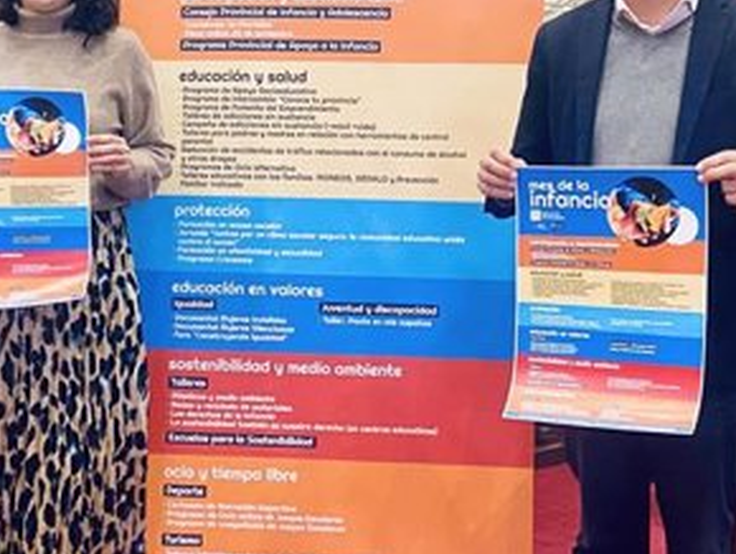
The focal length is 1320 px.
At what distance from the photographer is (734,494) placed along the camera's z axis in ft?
6.83

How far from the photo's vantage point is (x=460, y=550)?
2608mm

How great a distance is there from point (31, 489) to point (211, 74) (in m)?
0.85

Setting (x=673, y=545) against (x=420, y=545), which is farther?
(x=420, y=545)

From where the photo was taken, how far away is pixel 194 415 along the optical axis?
2.61 meters

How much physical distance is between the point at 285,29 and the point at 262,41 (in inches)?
2.0

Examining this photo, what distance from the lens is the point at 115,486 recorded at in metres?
2.45

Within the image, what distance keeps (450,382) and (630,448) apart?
55cm

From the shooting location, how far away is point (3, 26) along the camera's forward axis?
233cm

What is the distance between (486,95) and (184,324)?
0.73 m

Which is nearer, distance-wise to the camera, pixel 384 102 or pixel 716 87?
pixel 716 87

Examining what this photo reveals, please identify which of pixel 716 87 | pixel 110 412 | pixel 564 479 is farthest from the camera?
pixel 564 479

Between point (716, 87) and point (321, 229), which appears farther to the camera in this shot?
point (321, 229)

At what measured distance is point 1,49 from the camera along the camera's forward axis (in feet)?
7.61

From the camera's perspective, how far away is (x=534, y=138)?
220cm

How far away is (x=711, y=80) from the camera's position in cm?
199

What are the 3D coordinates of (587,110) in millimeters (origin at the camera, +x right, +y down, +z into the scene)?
(342, -261, 2077)

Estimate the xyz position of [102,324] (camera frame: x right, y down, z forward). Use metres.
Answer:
(-0.48, 0.09, 2.39)

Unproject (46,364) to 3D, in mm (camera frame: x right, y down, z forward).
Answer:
(-576, 157, 2355)

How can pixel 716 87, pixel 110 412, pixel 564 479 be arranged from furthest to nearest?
pixel 564 479 > pixel 110 412 > pixel 716 87

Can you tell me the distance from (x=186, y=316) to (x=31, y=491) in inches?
17.7

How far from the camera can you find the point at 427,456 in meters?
2.59

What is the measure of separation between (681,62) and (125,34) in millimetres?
998
